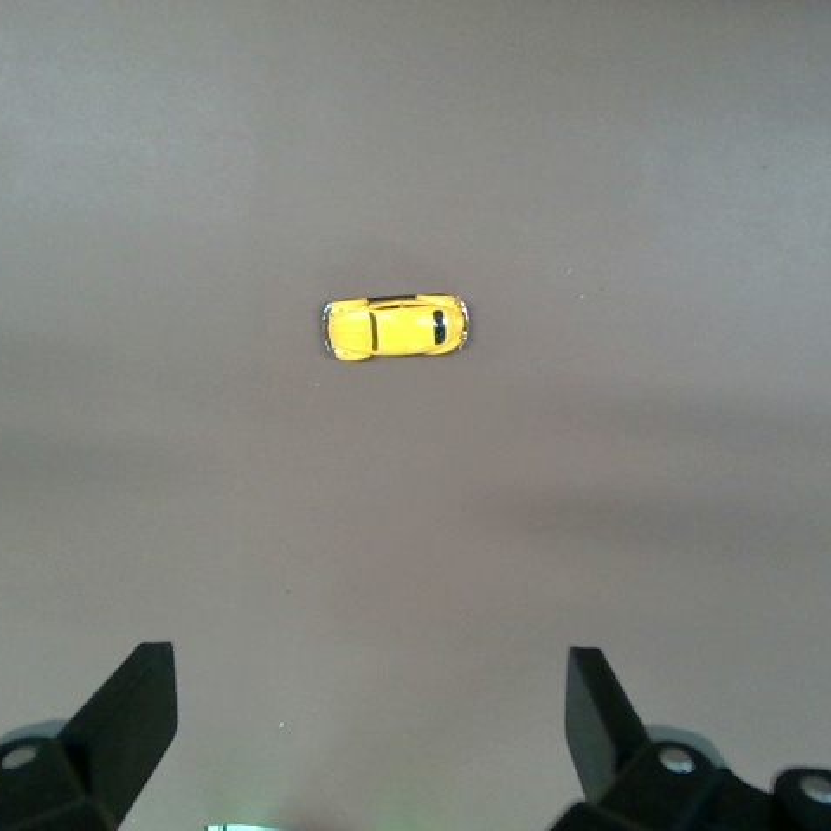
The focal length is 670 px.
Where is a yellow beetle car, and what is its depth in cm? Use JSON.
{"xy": [404, 324], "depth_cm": 49.9}
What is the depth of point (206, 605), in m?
0.60
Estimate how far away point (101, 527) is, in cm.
57.9
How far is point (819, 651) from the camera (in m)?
0.61
